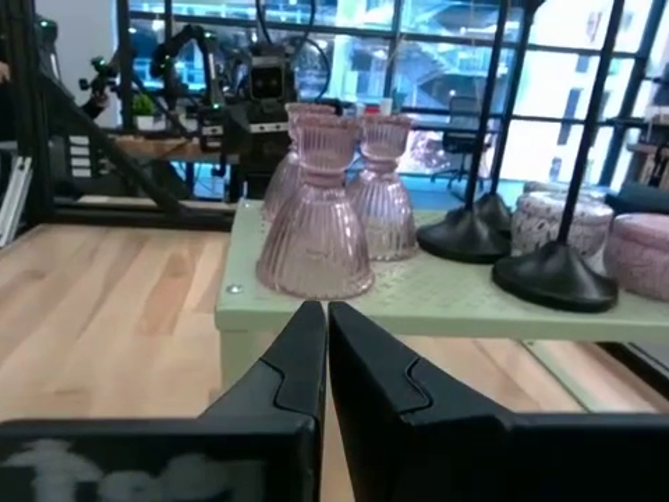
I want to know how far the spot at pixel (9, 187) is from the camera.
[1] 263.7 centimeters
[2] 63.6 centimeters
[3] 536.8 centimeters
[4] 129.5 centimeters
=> [2]
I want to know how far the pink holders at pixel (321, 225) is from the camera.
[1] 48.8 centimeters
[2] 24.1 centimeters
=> [2]
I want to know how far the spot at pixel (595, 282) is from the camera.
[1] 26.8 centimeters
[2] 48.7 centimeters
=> [1]
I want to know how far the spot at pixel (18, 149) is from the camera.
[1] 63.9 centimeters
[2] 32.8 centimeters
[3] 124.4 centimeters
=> [1]
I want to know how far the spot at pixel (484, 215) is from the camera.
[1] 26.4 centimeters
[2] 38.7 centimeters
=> [2]
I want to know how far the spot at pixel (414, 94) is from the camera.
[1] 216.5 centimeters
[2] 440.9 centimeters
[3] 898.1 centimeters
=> [2]
